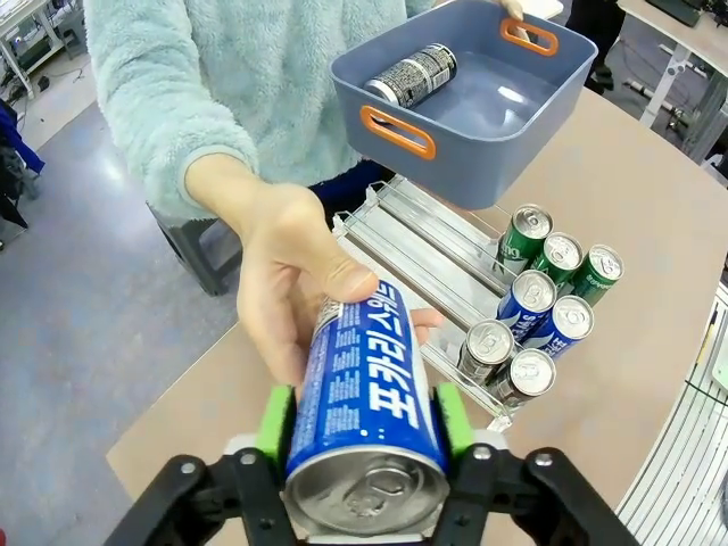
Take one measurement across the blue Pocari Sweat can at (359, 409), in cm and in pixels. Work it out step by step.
Actual size ≈ 4.1 cm
Edge pixels: (298, 414), (430, 404)
Size in pixels = √((430 - 298)² + (414 - 404)²) = 132 px
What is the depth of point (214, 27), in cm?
38.9
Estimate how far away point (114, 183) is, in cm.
195.6
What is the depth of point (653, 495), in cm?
52.9
